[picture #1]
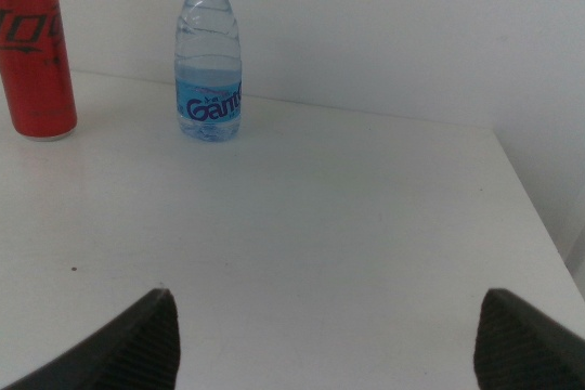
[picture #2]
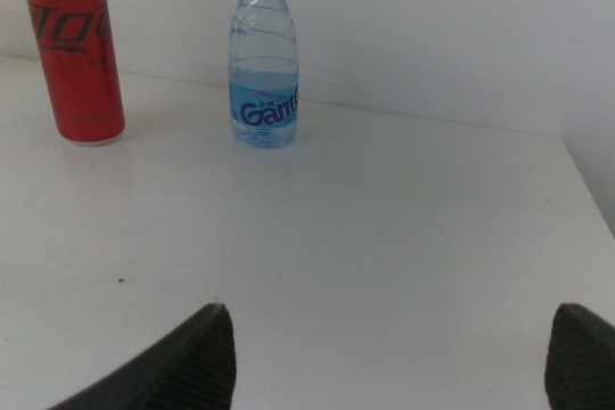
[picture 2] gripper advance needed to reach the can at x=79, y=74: 34.1 centimeters
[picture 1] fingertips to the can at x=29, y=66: 41.8 centimeters
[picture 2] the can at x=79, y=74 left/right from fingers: 24.6 centimeters left
